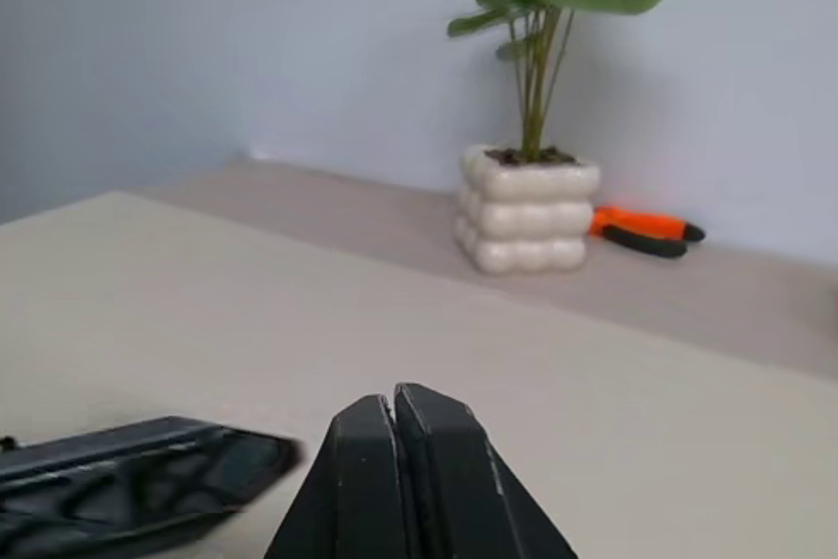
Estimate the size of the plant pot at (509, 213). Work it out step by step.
Physical size ≈ 9.9 cm
Edges: (458, 205), (590, 226)
Size in the image = √((590 − 458)² + (226 − 205)²) = 134 px
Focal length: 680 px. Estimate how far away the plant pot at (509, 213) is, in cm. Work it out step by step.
Depth = focal length × physical size / size in the image = 680 × 9.9 / 134 = 50.2 cm
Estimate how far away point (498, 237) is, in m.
0.492
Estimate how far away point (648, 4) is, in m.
0.382
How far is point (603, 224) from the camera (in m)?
0.560
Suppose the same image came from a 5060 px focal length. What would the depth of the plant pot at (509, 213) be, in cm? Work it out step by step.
Depth = focal length × physical size / size in the image = 5060 × 9.9 / 134 = 373.8 cm
